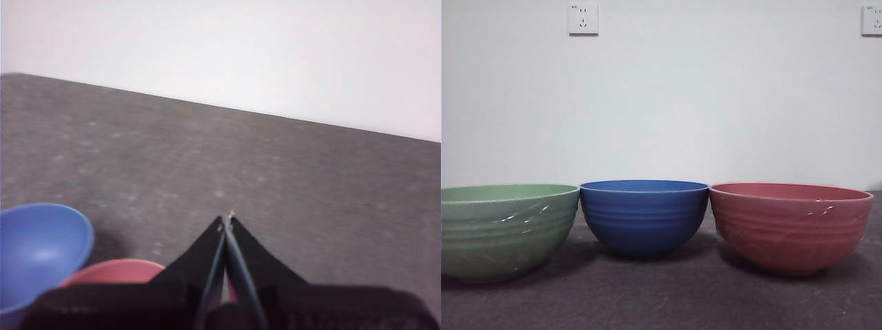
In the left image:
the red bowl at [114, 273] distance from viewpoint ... 332 millimeters
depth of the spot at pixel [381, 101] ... 730 millimeters
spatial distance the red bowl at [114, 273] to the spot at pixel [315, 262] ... 266 millimeters
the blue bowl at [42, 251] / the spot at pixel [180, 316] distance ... 424 millimeters
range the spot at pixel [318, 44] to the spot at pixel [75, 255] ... 627 millimeters
